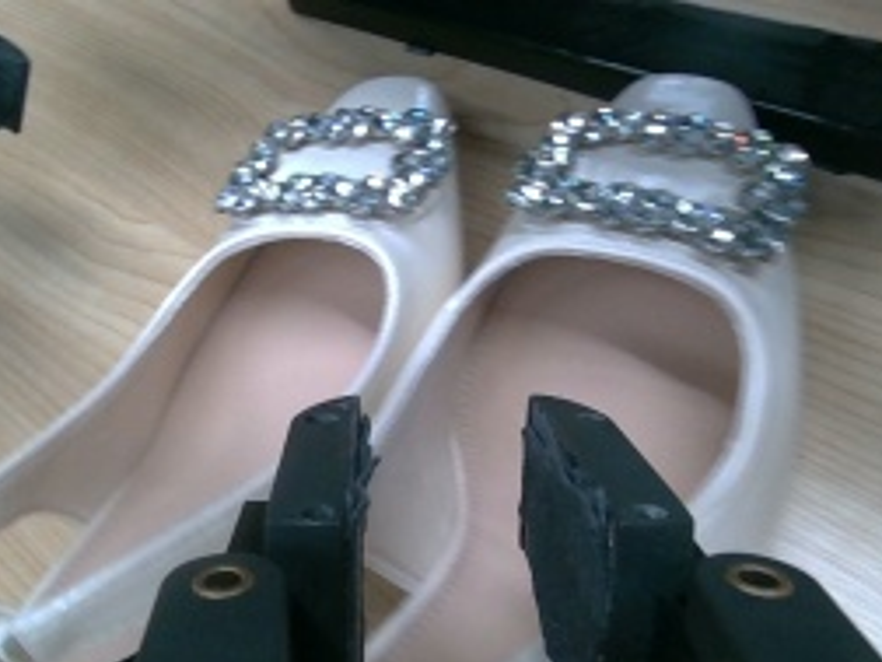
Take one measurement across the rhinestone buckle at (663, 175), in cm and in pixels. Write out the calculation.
True size: about 5.6 cm
Opposite edges: (536, 147), (803, 207)
Apparent size = sqrt((803 - 536)^2 + (207 - 147)^2) = 274 px
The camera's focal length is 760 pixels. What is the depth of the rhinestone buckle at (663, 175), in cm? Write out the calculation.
Distance from the camera = focal length * true size / apparent size = 760 * 5.6 / 274 = 15.5 cm
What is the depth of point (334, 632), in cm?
7.6
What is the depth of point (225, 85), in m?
0.28
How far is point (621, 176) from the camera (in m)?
0.16
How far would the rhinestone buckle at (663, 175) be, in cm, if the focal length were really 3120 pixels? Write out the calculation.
Distance from the camera = focal length * true size / apparent size = 3120 * 5.6 / 274 = 63.8 cm
